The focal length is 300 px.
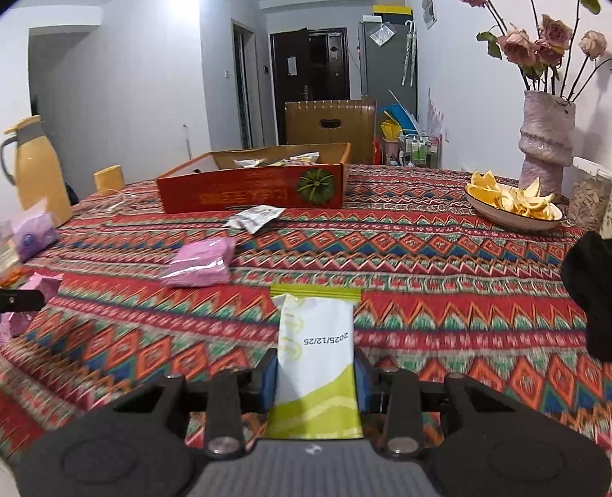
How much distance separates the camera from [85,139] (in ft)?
9.592

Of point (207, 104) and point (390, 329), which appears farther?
point (207, 104)

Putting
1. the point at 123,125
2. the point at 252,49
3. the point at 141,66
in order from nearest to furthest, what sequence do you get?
the point at 141,66 < the point at 123,125 < the point at 252,49

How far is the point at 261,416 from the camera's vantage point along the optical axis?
0.154 metres

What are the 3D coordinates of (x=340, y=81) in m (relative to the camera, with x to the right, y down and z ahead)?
(0.509, -2.655, 4.265)

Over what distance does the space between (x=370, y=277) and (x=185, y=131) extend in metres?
3.050

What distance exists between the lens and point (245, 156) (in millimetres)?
680

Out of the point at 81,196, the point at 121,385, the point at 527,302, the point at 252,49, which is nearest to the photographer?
the point at 121,385

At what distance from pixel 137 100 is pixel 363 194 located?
3238 millimetres

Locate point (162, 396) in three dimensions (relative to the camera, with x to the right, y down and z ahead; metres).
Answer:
(-0.040, 0.039, 0.070)

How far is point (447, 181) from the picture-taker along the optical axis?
0.604 meters

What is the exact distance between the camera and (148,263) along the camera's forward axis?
1.179ft

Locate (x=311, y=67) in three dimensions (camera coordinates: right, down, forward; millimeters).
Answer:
(69, -2829, 4140)

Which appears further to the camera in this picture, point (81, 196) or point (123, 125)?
point (81, 196)

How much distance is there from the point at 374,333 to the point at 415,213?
0.271 meters

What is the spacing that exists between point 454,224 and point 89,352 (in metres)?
0.461

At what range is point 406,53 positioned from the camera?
2.476 metres

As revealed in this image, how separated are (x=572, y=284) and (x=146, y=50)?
11.802 feet

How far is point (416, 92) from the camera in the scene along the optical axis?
2.660 m

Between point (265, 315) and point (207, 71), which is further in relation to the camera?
point (207, 71)

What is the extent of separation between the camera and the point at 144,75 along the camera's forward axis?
249.5 centimetres

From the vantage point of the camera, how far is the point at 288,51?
3990 millimetres

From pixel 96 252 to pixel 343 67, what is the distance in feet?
15.725
